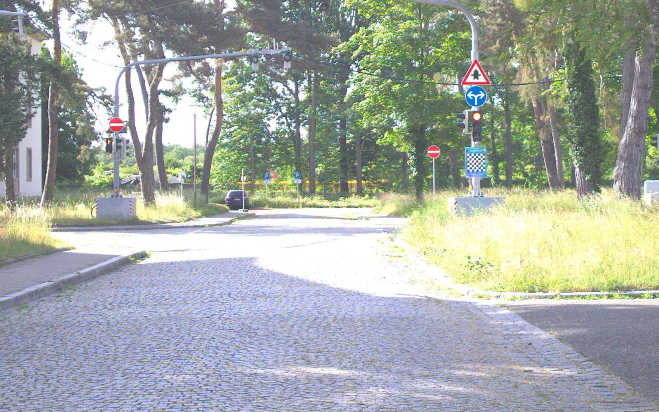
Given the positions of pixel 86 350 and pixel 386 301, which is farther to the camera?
pixel 386 301

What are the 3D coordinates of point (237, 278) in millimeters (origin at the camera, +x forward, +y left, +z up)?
(22088, 1489, -1154)

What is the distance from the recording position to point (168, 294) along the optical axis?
19.2 meters

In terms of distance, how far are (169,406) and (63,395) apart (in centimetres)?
105

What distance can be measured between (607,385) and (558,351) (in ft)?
6.96

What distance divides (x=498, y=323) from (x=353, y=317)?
1647 millimetres

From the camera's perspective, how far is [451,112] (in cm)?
6499

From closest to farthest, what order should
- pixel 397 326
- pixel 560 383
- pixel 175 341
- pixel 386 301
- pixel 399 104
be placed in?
pixel 560 383 → pixel 175 341 → pixel 397 326 → pixel 386 301 → pixel 399 104

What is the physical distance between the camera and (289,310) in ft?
53.1

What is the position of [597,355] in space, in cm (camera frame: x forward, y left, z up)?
(1229, -241, -134)

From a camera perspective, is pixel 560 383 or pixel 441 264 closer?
pixel 560 383

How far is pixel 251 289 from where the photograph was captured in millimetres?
19631

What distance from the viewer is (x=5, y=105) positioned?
5038 centimetres

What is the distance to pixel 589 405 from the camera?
32.0 feet

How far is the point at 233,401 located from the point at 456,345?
3980 mm

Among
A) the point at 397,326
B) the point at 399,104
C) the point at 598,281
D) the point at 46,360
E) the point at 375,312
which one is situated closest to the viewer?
the point at 46,360

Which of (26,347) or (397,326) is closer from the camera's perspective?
(26,347)

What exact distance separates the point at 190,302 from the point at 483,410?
28.6ft

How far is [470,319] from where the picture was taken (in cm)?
1560

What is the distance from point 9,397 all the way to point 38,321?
19.7 feet

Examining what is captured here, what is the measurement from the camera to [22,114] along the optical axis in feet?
164

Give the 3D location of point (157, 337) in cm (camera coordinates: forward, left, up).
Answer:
(1363, 171, -130)

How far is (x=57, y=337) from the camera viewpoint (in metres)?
13.9
